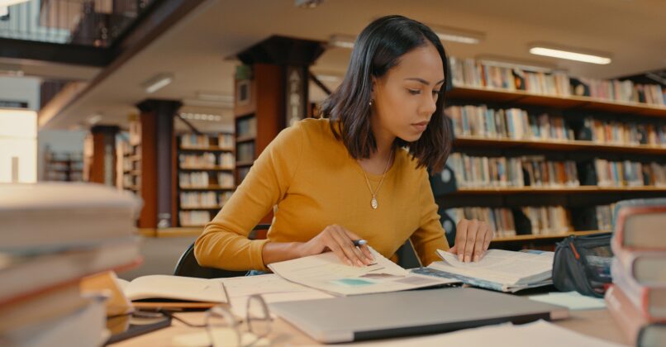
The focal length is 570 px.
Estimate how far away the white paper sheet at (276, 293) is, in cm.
100.5
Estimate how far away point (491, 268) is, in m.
1.13
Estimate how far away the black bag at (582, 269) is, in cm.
98.9
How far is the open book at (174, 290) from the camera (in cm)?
89.2
